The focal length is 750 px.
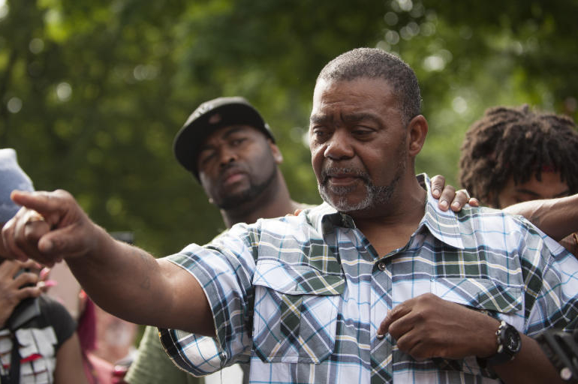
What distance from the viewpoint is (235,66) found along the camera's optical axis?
8958 millimetres

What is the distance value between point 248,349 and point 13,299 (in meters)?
1.53

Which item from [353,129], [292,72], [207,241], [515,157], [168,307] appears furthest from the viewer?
[207,241]

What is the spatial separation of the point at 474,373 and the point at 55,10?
10170mm

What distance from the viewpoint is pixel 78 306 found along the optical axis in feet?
16.4

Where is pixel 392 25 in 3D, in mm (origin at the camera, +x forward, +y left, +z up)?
(8363, -1163, 1862)

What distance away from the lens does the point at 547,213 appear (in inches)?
112

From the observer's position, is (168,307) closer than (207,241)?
Yes

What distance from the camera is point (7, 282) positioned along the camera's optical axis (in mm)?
3518

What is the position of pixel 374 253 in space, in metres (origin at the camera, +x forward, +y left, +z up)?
(2.60, -0.30, -0.21)

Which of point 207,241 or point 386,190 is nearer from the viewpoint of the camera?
point 386,190

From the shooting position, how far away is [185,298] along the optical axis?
2.26m

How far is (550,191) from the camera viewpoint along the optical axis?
3.62 meters

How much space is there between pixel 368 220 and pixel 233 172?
58.9 inches

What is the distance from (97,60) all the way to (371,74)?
15118 millimetres

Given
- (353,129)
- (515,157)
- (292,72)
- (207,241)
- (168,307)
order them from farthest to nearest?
1. (207,241)
2. (292,72)
3. (515,157)
4. (353,129)
5. (168,307)

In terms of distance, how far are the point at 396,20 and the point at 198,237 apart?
28.4ft

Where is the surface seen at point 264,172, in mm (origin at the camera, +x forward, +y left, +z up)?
(4204, 138, 108)

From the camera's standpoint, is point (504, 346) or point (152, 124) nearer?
point (504, 346)

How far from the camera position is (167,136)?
17.0 meters

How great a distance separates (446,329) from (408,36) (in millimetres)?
6772

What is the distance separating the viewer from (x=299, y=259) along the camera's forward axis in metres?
2.55

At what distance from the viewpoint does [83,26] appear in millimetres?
11287
